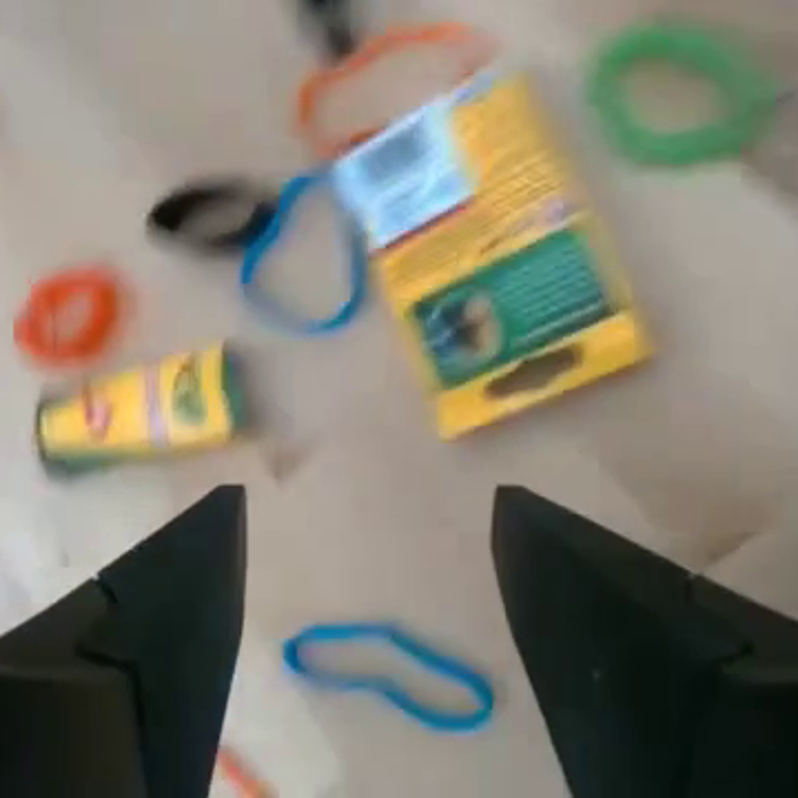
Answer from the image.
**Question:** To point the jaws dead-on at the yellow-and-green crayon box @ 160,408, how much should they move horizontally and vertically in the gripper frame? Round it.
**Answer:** To line the gripper up with the yellow-and-green crayon box @ 160,408 in its own frame, it should move 7 cm to the left and 5 cm down.

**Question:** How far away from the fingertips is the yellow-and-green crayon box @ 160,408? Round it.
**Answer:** The yellow-and-green crayon box @ 160,408 is located 20 cm from the end effector's fingertips.

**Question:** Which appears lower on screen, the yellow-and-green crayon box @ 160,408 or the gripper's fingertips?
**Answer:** The gripper's fingertips are lower in the picture.

